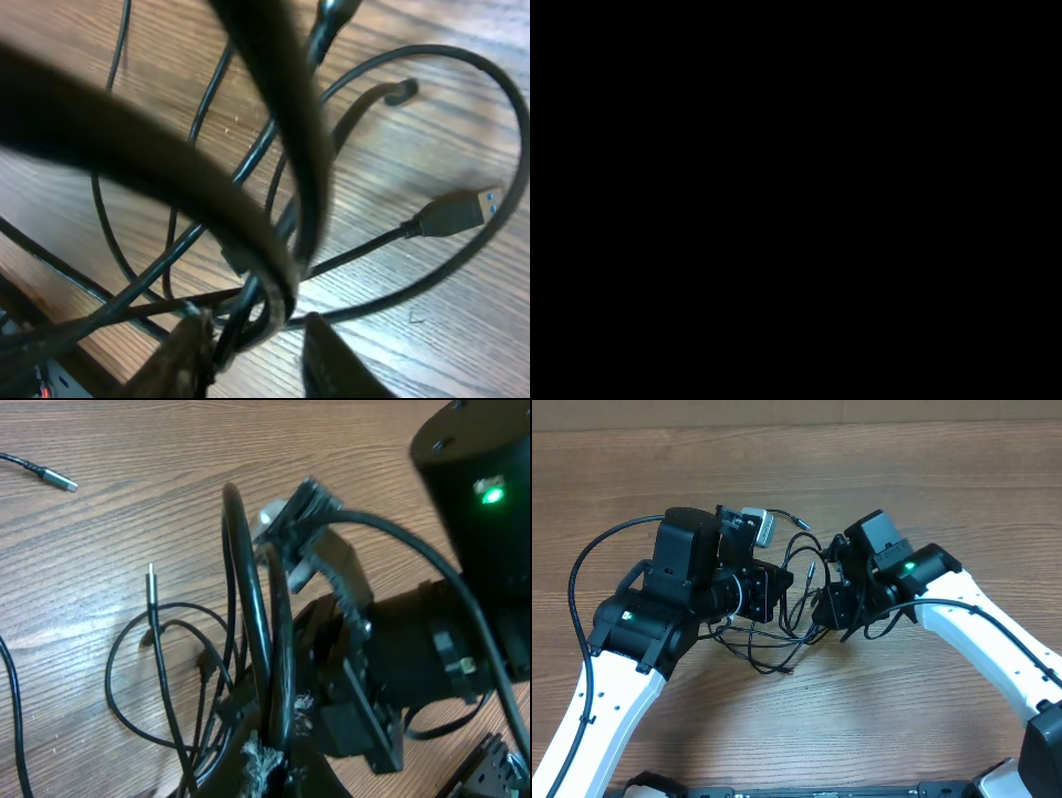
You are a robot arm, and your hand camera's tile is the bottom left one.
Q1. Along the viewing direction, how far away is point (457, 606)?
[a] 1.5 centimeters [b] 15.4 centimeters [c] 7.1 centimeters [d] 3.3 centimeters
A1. b

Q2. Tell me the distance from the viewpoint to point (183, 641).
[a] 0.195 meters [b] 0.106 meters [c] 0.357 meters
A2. c

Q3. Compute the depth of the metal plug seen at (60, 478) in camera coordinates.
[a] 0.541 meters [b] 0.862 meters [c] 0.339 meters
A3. c

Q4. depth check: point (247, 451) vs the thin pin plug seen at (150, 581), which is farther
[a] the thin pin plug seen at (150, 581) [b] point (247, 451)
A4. b

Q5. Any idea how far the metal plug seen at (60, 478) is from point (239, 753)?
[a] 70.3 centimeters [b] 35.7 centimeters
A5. b

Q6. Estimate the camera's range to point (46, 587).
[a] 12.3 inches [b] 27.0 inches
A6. a

